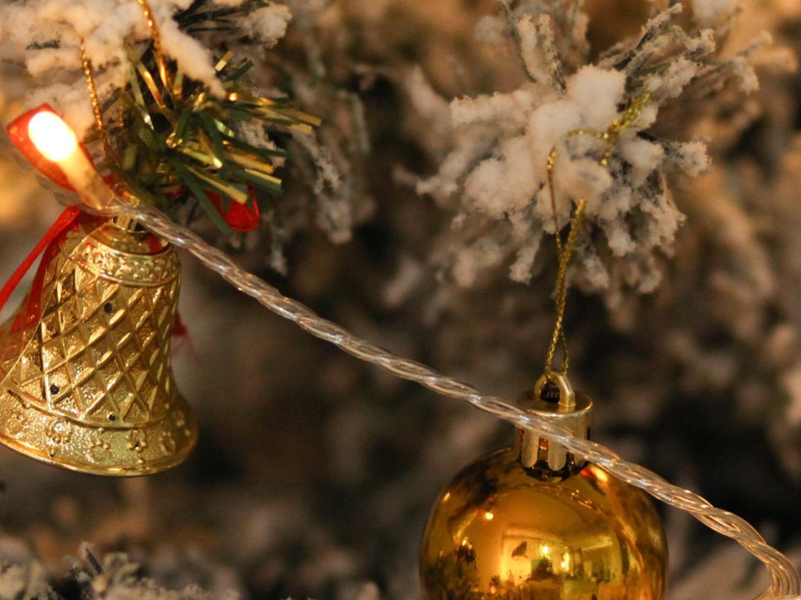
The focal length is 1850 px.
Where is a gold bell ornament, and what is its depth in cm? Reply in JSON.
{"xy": [79, 336], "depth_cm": 27.0}
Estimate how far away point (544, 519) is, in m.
0.26
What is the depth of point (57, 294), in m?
0.27
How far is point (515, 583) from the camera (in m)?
0.26
